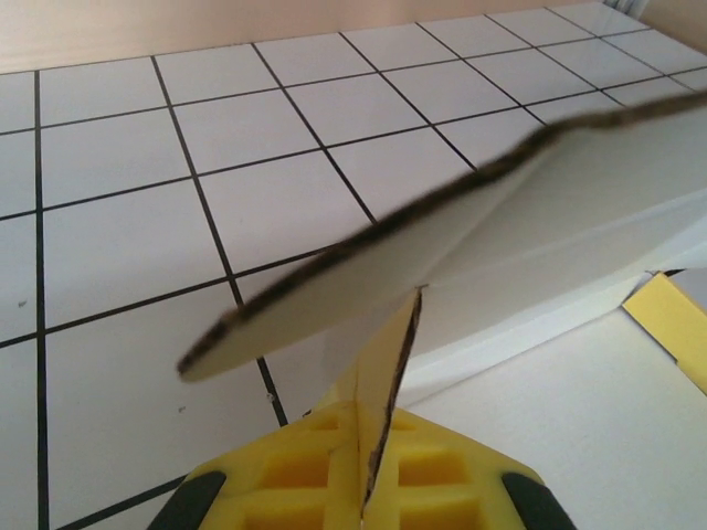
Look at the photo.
Operator: Depth reading at the spot at [203, 275]?
Robot: 25.6 centimetres
Operator: The spot at [570, 406] and the spot at [63, 356]: distance?
Robot: 25.5 centimetres
Operator: How much distance separates the camera from the spot at [570, 406]?
Robot: 21.6 centimetres
Operator: depth of the spot at [82, 308]
Robot: 23.6 centimetres
Operator: Identify the one closer to the camera: the spot at [587, 379] or the spot at [278, 35].
Robot: the spot at [587, 379]
Operator: What's the straight distance from the spot at [587, 379] over to the spot at [278, 35]?
Robot: 43.4 centimetres
Operator: How far off is the spot at [519, 125] from whoever took this picture?
Robot: 38.4 centimetres
